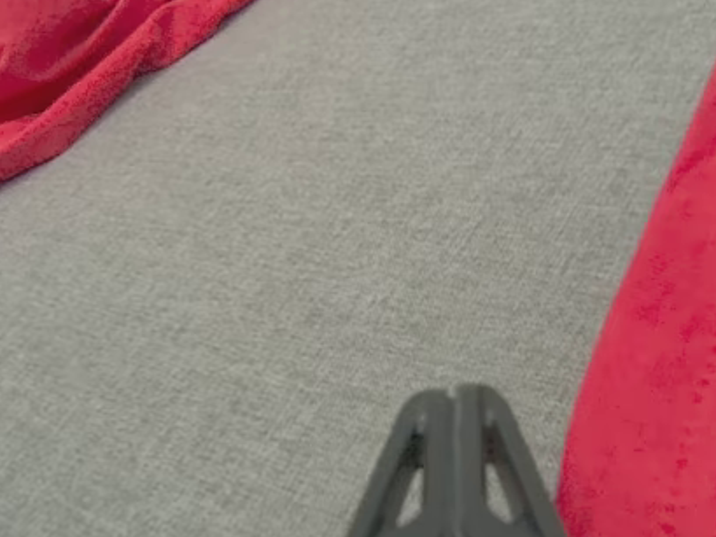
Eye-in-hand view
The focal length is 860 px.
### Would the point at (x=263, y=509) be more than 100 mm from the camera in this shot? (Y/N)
Y.

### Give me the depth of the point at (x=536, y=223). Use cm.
19.6 cm.

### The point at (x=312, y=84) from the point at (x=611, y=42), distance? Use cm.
9.9 cm.

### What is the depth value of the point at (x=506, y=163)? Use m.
0.217 m.

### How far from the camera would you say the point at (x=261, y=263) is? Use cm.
22.7 cm.

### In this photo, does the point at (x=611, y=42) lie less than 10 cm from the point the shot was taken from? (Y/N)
N.

